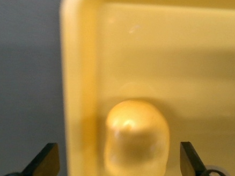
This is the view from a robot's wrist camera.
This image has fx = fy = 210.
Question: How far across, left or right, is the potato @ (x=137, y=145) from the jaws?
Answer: It comes to 14 mm right.

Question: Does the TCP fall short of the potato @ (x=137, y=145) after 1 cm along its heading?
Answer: yes

